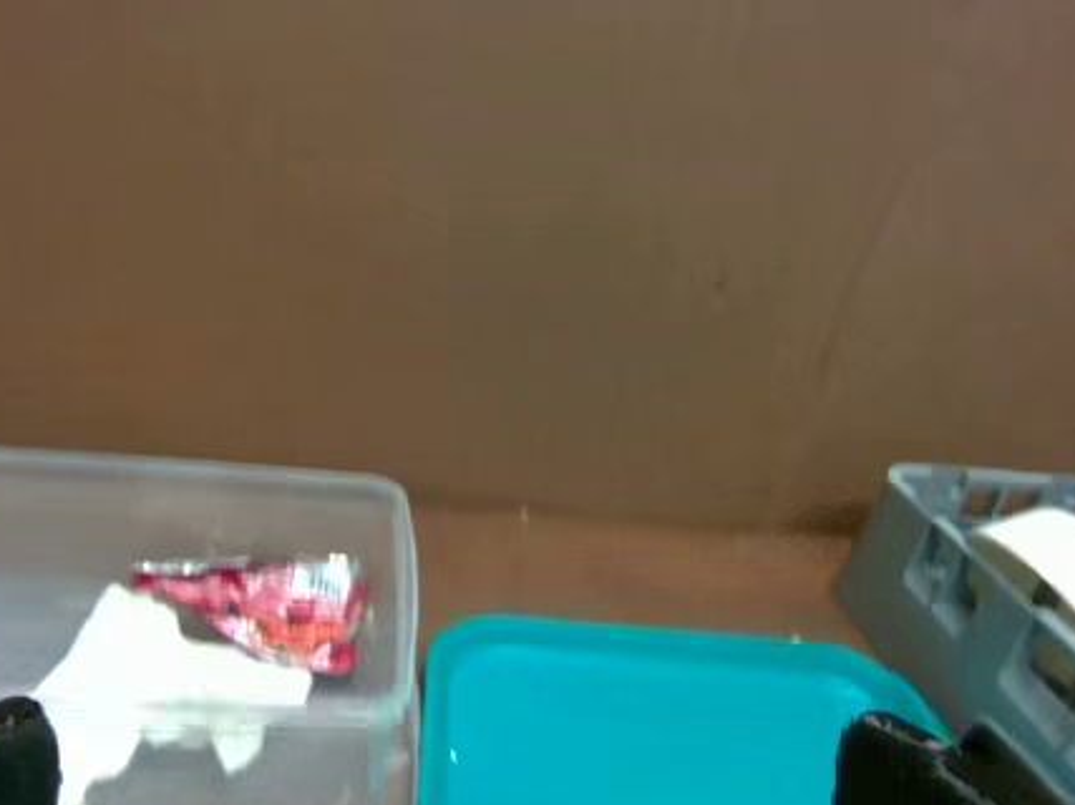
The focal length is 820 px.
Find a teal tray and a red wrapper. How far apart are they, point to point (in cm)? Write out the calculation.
Teal tray: at (630, 750), depth ≈ 45.2 cm
Red wrapper: at (283, 605), depth ≈ 48.0 cm
Gap across the image ≈ 21.2 cm
Depth gap = 48.0 − 45.2 = 2.8 cm
Total distance = √(gap across the image² + depth gap²) = √(21.2² + 2.8²) = 21.4 cm
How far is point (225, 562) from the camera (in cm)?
47.9
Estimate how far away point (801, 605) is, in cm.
59.9
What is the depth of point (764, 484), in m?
0.664
